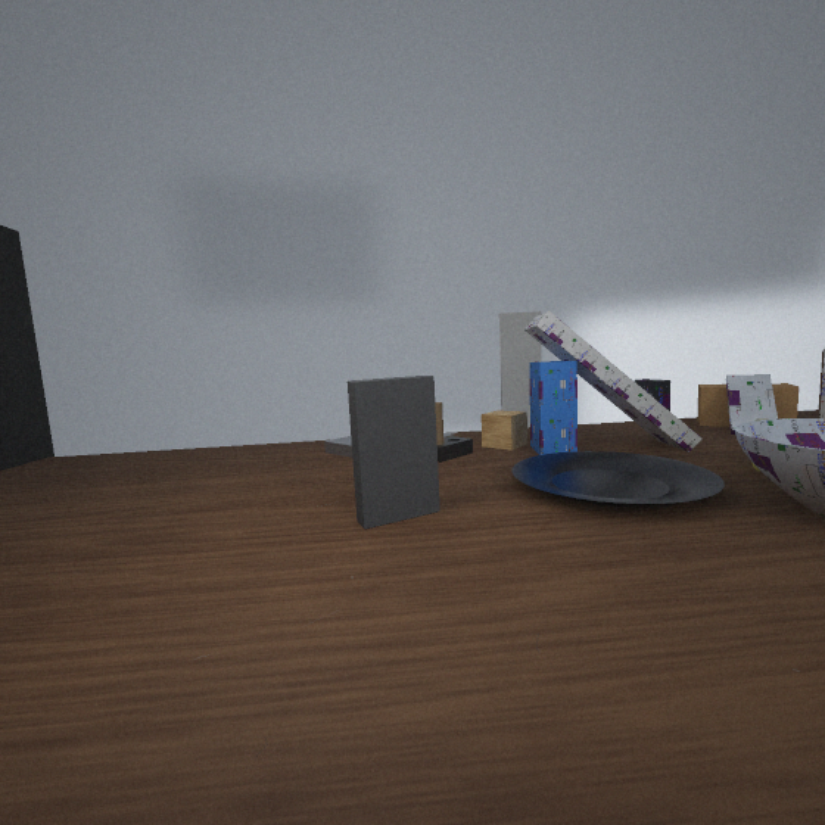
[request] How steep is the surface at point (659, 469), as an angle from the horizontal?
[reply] 18°
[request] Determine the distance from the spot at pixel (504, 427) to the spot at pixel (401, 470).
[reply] 10.9 inches
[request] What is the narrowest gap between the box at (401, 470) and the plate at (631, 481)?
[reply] 3.1 inches
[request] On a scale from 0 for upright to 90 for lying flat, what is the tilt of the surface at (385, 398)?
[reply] 0°
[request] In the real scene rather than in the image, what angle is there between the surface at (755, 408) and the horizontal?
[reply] 41°
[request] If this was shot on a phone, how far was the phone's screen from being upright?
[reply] 7°
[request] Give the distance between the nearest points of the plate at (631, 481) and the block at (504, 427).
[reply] 3.7 inches
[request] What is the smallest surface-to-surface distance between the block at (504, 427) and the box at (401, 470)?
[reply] 9.3 inches
